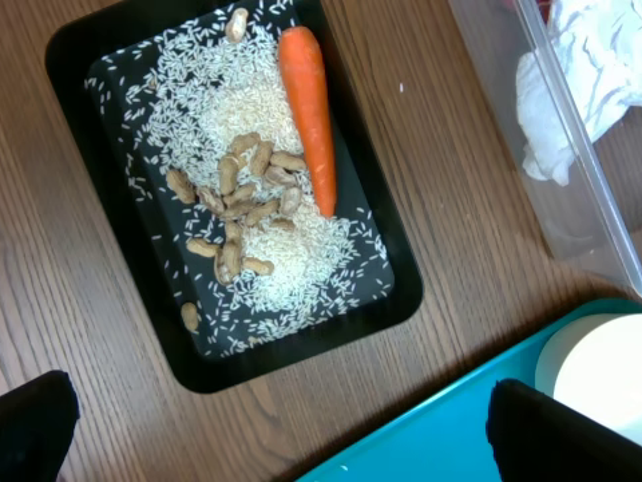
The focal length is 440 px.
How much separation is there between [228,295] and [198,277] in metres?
0.026

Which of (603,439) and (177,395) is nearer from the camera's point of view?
(603,439)

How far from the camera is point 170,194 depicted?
0.322 m

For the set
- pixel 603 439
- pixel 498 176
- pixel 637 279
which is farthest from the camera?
pixel 498 176

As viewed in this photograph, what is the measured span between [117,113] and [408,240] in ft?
0.774

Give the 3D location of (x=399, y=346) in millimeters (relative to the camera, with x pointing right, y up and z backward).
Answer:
(61, -83, -349)

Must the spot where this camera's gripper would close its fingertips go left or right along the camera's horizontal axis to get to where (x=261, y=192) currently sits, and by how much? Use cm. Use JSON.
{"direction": "left", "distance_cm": 3.6}

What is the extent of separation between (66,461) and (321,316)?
0.240 m

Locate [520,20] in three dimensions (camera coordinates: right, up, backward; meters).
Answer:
(0.108, 0.119, -0.244)

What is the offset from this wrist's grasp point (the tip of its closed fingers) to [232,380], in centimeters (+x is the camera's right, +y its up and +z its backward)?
(-5.8, -7.0, -22.5)

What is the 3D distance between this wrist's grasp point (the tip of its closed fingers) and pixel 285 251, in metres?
0.236

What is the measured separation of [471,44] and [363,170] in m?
0.121

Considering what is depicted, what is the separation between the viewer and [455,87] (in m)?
0.337

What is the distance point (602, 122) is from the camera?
0.317 metres

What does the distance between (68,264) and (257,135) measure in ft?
0.582

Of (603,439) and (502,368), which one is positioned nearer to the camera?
(603,439)

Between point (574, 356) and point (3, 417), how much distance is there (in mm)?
338

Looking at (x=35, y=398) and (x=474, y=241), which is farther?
(x=474, y=241)

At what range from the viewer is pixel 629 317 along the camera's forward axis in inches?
12.23

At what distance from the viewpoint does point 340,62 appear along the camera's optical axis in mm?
303

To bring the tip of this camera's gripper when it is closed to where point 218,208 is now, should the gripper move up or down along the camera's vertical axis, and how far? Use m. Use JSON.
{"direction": "up", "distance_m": 0.059}

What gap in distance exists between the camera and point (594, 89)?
303 millimetres

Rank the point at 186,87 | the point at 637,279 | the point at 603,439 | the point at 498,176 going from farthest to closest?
the point at 498,176 > the point at 186,87 > the point at 637,279 > the point at 603,439

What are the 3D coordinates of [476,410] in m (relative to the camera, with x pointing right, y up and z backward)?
(0.123, -0.135, -0.357)

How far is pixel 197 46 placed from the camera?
0.315 metres

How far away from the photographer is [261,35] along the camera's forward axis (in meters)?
0.318

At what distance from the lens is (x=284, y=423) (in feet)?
1.139
